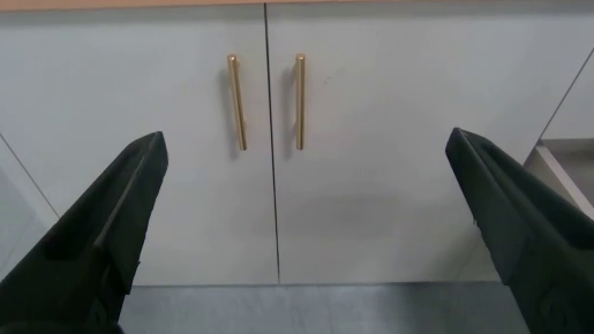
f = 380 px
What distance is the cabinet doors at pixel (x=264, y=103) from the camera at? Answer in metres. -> 0.524 metres.
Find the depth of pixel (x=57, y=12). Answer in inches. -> 16.0 inches.
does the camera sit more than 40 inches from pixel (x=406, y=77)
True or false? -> False.
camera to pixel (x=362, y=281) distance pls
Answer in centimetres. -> 92.5 centimetres.
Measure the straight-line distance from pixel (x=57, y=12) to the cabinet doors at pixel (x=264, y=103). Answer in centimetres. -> 26.6 centimetres.
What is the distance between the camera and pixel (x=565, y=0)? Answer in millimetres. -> 435 millimetres.
